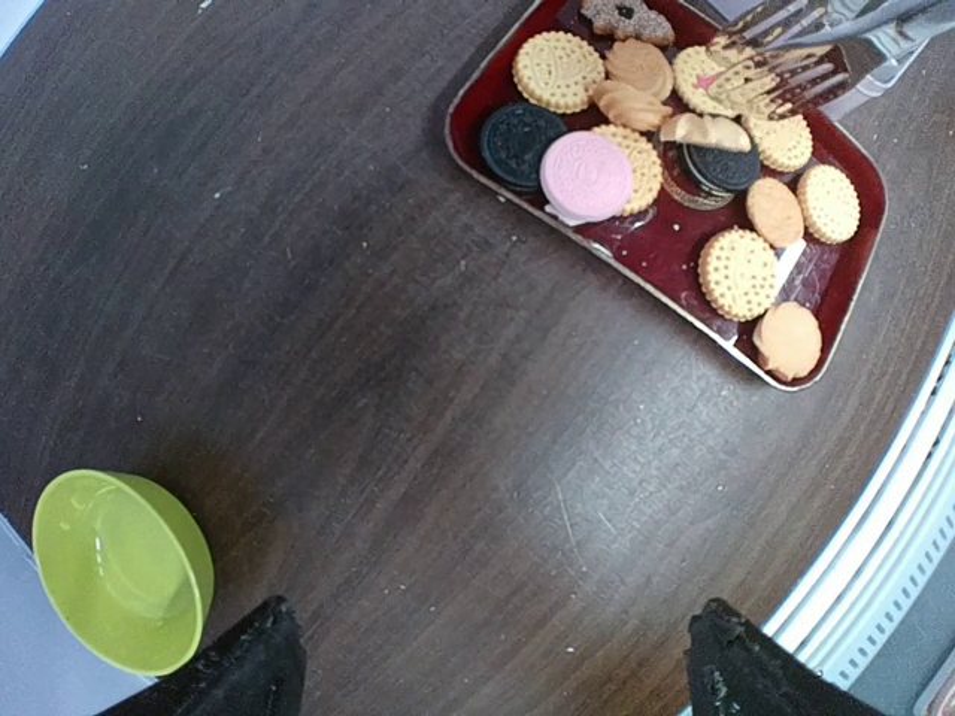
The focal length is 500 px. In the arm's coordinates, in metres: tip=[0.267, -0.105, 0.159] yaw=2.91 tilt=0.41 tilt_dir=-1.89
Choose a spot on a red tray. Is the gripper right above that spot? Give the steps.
Red tray: at (654, 252)
Going straight down, the gripper lands at: (483, 477)
Gap right in the image ≈ 0.086 m
Gap up in the image ≈ 0.114 m
Image right, in the arm's axes = (cos(yaw), sin(yaw)) = (cos(2.91), sin(2.91)) = (-0.973, 0.230)
Image up, in the arm's axes = (-sin(yaw), cos(yaw)) = (-0.230, -0.973)
Move = gap right * image right + gap up * image up = 0.086 * (-0.973, 0.230) + 0.114 * (-0.230, -0.973) = (-0.110, -0.091) m
Target = tip + move = (0.267, -0.105) + (-0.110, -0.091) = (0.157, -0.196) m
Distance to move = sqrt((-0.110)^2 + (-0.091)^2) = 0.143 m
Lined up (within 0.02 m)? 0.143 >= 0.02, so no
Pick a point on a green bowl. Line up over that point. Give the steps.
Green bowl: at (124, 560)
Going straight down, the gripper lands at: (483, 477)
Gap right in the image ≈ -0.206 m
Gap up in the image ≈ -0.057 m
Image right, in the arm's axes = (cos(yaw), sin(yaw)) = (cos(2.91), sin(2.91)) = (-0.973, 0.230)
Image up, in the arm's axes = (-sin(yaw), cos(yaw)) = (-0.230, -0.973)
Move = gap right * image right + gap up * image up = -0.206 * (-0.973, 0.230) + (-0.057) * (-0.230, -0.973) = (0.214, 0.008) m
Target = tip + move = (0.267, -0.105) + (0.214, 0.008) = (0.481, -0.097) m
Distance to move = sqrt(0.214^2 + 0.008^2) = 0.214 m
Lined up before the move (within 0.02 m)? 0.214 >= 0.02, so no
